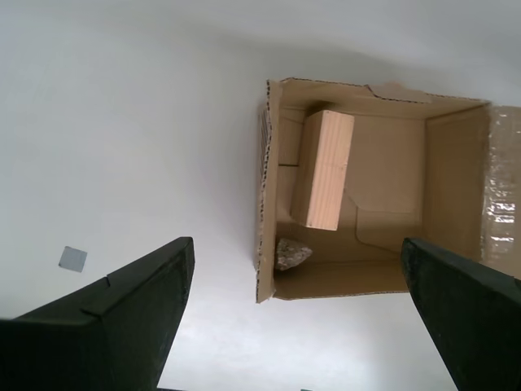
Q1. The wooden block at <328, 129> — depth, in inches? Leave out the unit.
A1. 13.1

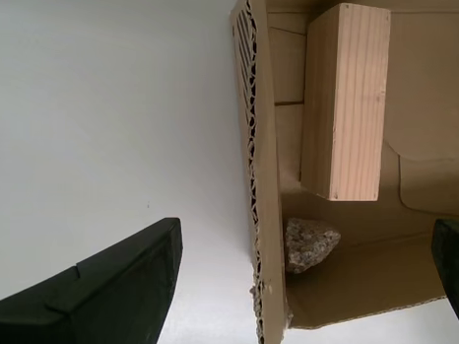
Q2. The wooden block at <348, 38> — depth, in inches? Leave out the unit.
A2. 9.5

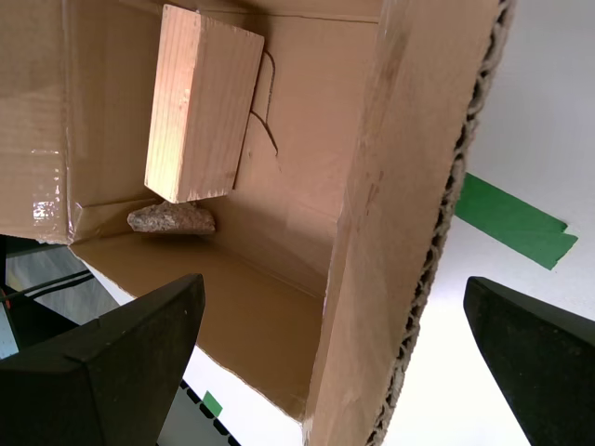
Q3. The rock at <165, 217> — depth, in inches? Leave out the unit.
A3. 11.5

